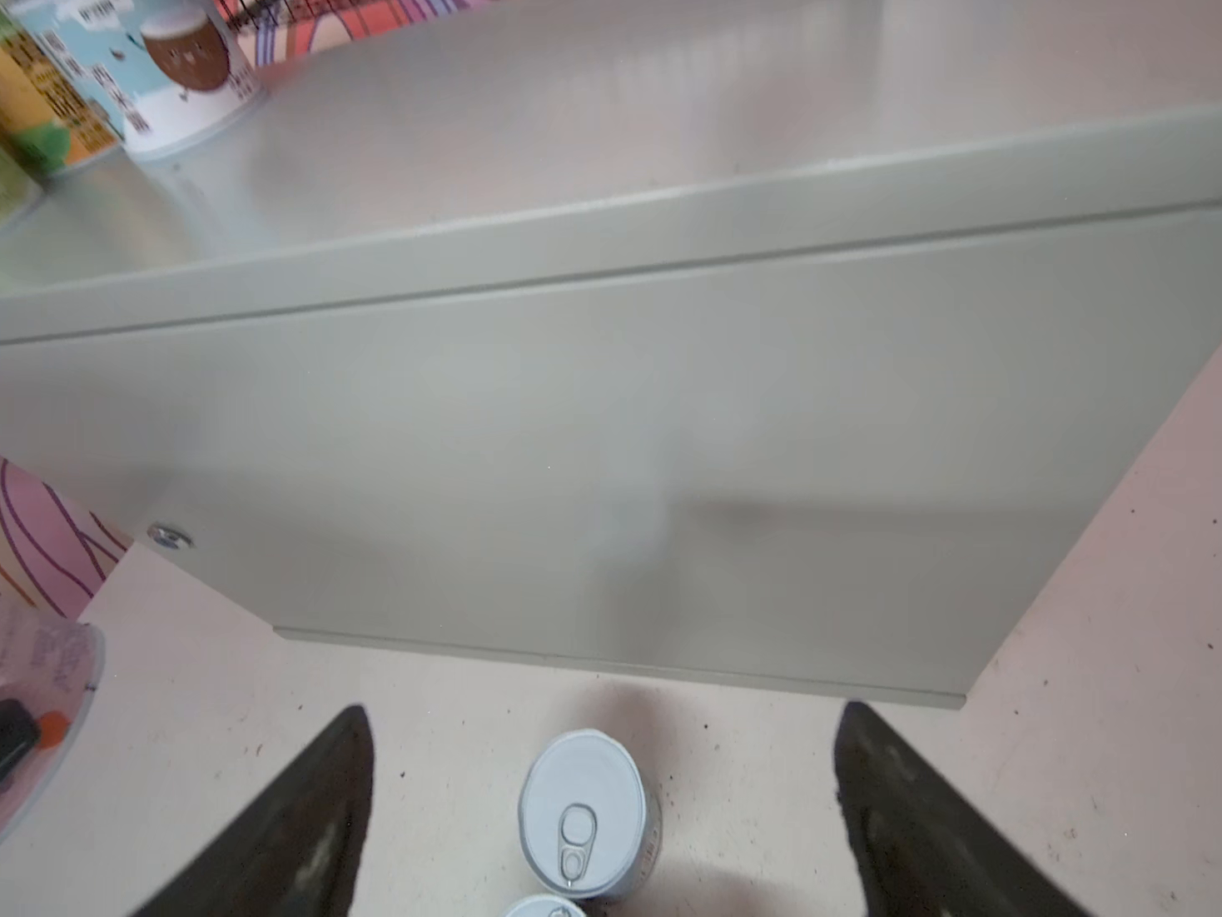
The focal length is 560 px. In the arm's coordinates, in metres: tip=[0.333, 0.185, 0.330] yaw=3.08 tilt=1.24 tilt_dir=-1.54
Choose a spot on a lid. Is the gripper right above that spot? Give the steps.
Lid: at (585, 810)
Going straight down, the gripper lands at: (730, 910)
Gap right in the image ≈ -0.069 m
Gap up in the image ≈ 0.039 m
Image right, in the arm's axes = (cos(yaw), sin(yaw)) = (cos(3.08), sin(3.08)) = (-0.998, 0.062)
Image up, in the arm's axes = (-sin(yaw), cos(yaw)) = (-0.062, -0.998)
Move = gap right × image right + gap up × image up = -0.069 × (-0.998, 0.062) + 0.039 × (-0.062, -0.998) = (0.066, -0.043) m
Target = tip + move = (0.333, 0.185) + (0.066, -0.043) = (0.399, 0.142) m
Length of the move = √(0.066² + (-0.043)²) = 0.079 m
Lined up (within 0.02 m)? 0.079 ≥ 0.02, so no
